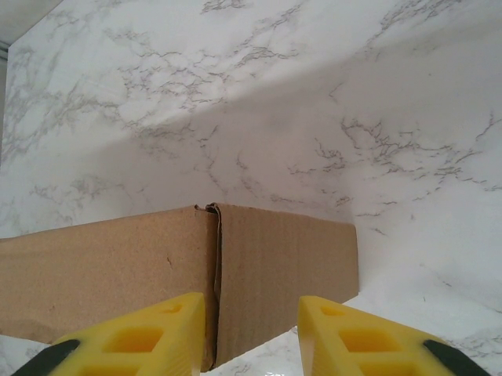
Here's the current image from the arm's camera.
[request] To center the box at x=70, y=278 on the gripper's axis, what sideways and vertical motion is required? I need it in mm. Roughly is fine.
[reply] 82mm to the left, then 22mm down
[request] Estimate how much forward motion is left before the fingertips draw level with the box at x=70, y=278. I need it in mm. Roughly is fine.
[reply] 38mm
